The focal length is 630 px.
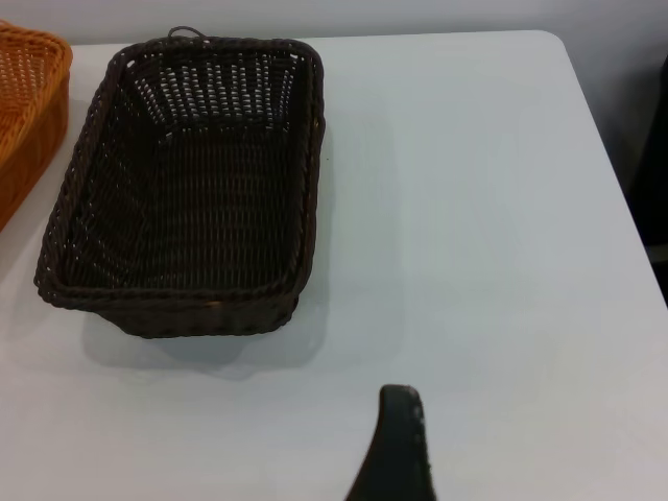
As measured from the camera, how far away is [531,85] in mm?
632

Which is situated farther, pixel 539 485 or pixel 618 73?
pixel 618 73

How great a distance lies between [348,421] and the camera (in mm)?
436

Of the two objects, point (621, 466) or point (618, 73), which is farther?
point (618, 73)

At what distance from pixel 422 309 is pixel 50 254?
0.884 feet

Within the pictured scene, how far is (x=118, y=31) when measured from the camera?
0.71 m

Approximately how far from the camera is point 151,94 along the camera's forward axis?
60.0cm

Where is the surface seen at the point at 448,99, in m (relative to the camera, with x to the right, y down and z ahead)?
(0.117, -0.153, 0.622)

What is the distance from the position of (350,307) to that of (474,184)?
0.552 ft

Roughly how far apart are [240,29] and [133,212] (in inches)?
11.15

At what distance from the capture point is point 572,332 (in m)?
0.47

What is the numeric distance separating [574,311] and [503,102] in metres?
0.23

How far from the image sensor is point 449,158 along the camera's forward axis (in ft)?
1.90

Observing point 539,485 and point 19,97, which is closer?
point 539,485

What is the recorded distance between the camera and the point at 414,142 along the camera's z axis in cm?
59.1

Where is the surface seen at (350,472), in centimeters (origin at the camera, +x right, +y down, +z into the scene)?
(1.5, 14.5, 42.6)

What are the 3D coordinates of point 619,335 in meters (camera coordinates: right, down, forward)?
(0.214, 0.059, 0.472)

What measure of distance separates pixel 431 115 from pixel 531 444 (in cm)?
32.1

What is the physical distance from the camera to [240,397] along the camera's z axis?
446 mm

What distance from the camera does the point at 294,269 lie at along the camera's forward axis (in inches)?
16.66

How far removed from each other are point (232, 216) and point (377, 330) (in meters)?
0.17
